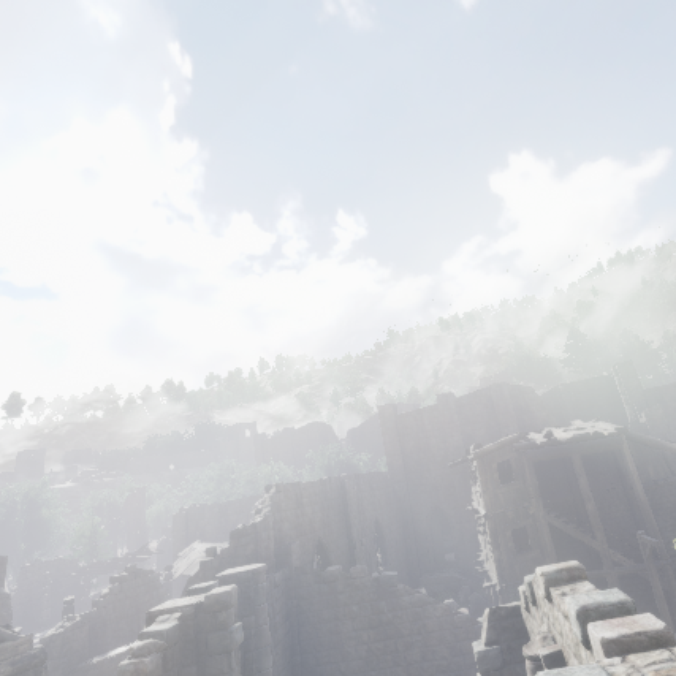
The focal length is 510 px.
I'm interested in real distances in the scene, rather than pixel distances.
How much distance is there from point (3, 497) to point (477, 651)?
66985mm

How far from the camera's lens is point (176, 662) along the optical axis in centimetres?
1439

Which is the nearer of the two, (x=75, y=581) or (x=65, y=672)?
(x=65, y=672)

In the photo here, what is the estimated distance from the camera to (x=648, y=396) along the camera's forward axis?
45857 millimetres

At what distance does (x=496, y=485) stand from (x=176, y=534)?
33135 millimetres

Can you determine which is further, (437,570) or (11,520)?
(11,520)

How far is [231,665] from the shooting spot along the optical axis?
14688 mm

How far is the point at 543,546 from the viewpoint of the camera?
2212cm

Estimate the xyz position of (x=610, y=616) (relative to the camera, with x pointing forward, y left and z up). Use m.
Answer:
(6.45, -3.49, -3.52)

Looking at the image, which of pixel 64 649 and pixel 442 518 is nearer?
pixel 64 649

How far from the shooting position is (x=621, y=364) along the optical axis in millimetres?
39226

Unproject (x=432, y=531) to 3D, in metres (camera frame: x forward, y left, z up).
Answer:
(39.18, -7.45, -14.39)

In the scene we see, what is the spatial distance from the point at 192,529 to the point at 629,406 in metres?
37.8

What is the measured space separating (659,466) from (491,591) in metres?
10.5

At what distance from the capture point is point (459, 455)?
38.6 m

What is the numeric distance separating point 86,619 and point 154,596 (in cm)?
470

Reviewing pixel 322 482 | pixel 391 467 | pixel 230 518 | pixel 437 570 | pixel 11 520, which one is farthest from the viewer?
pixel 11 520

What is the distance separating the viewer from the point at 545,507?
76.0ft

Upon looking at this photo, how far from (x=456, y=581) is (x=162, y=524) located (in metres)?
59.0

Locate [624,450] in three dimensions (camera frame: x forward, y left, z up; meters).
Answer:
(22.33, -13.20, -5.21)

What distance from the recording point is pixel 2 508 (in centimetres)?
6528

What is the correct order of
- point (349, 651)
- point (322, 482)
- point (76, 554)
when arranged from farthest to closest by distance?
point (76, 554)
point (322, 482)
point (349, 651)

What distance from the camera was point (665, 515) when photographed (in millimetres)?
23230
